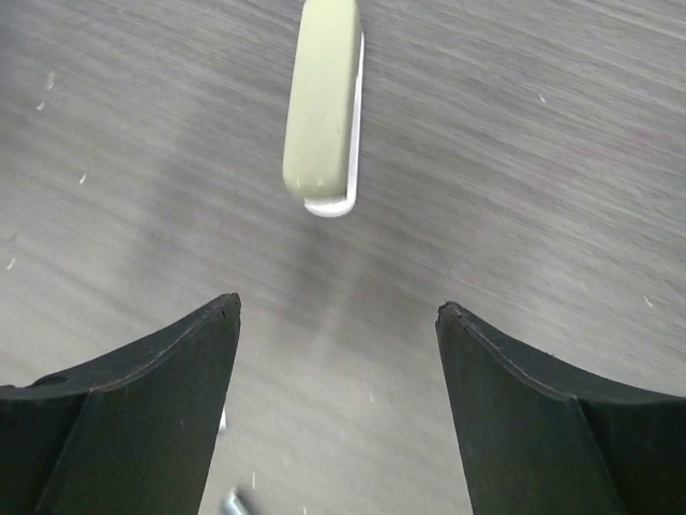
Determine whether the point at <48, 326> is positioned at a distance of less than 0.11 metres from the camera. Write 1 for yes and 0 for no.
0
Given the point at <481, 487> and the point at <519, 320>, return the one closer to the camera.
The point at <481, 487>.
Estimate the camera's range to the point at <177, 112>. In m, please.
About 0.249 metres.
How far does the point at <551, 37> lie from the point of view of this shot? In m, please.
About 0.221 metres.
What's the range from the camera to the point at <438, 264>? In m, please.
About 0.228 metres.
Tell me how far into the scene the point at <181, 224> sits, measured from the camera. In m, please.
About 0.248 metres.
